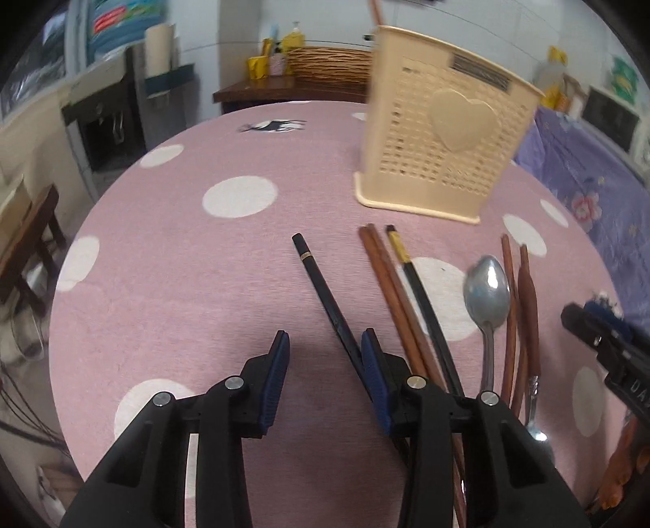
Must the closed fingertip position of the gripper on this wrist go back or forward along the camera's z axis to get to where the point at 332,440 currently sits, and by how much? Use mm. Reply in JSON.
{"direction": "back", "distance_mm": 30}

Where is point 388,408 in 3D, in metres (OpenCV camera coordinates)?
(0.018, 0.040, 0.063)

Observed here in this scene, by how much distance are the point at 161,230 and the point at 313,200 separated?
13.8 cm

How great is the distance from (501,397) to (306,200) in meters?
0.22

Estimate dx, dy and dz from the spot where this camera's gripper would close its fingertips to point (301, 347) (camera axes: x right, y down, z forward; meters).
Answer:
(-0.013, 0.006, 0.001)

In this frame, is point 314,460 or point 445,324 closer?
point 314,460

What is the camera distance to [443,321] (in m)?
0.15

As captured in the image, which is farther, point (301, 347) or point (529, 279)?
point (529, 279)

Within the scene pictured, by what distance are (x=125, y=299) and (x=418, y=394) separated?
18.5 centimetres

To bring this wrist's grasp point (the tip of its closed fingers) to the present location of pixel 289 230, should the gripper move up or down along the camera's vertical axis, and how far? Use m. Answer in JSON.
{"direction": "up", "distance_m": 0.067}

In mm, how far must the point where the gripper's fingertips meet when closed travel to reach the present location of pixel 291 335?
19

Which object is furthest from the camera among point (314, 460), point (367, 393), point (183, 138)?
point (183, 138)

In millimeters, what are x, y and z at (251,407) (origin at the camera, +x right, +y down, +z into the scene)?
(-22, 40, 64)

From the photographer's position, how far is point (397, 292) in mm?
152

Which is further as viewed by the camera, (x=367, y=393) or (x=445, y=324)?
(x=445, y=324)

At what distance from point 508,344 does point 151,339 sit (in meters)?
0.24

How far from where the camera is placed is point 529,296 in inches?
5.59

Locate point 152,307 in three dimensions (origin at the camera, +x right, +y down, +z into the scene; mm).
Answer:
(-114, 23, 135)

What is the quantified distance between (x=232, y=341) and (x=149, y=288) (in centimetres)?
7.8

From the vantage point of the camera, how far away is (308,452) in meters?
0.10

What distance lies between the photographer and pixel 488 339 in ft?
0.45

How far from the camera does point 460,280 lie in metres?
0.17

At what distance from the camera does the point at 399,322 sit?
0.459 ft

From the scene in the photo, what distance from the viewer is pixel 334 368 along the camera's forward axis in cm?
12.5

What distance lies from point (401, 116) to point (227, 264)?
0.16 metres

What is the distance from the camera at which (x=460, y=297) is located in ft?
0.53

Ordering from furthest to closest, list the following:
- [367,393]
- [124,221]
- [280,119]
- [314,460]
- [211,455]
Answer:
[280,119]
[124,221]
[367,393]
[314,460]
[211,455]
